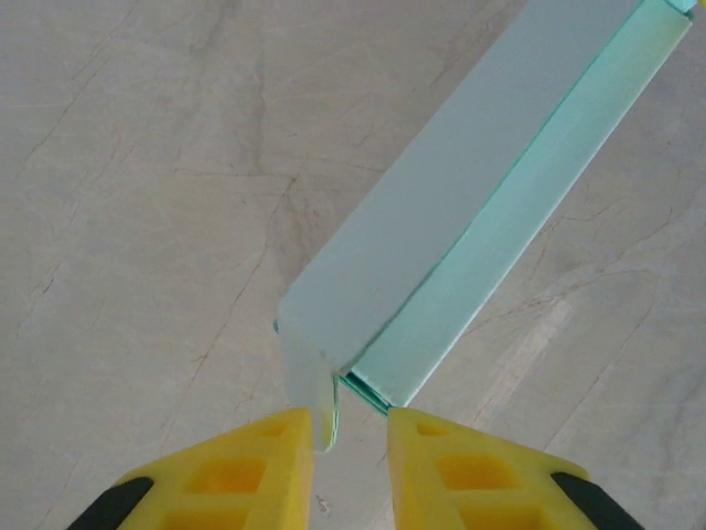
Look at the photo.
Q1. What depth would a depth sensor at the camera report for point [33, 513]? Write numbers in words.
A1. One hundred ninety-three millimetres

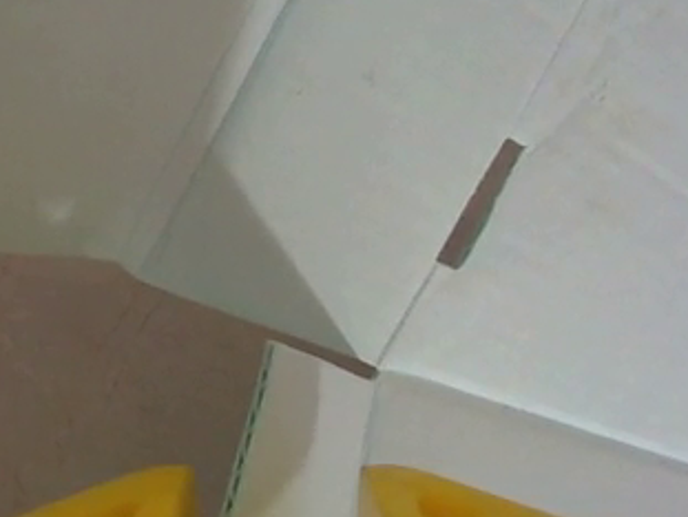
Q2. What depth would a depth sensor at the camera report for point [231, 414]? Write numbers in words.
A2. One hundred ninety-six millimetres

